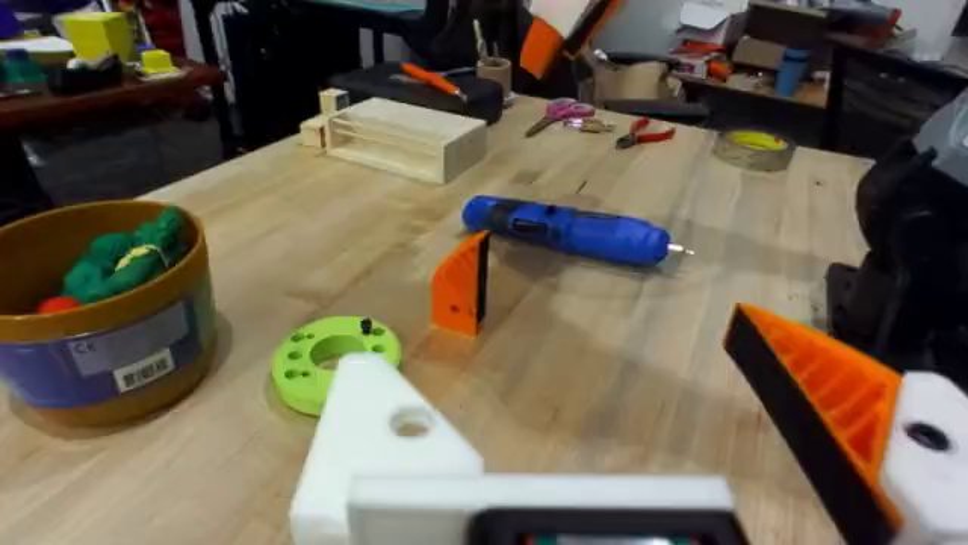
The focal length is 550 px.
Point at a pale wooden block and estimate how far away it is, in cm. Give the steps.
Location: (412, 141)
Edges: (325, 123), (483, 157)
Span in pixels = √((483 − 325)² + (157 − 123)²) = 162 px
Actual span ≈ 21.5 cm
Distance = focal length × actual span / span in pixels = 550 × 21.5 / 162 = 73.0 cm
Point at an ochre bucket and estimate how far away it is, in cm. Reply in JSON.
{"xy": [106, 361], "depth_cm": 31.3}
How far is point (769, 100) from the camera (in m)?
1.860
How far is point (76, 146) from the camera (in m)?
2.955
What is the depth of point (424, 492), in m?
0.100
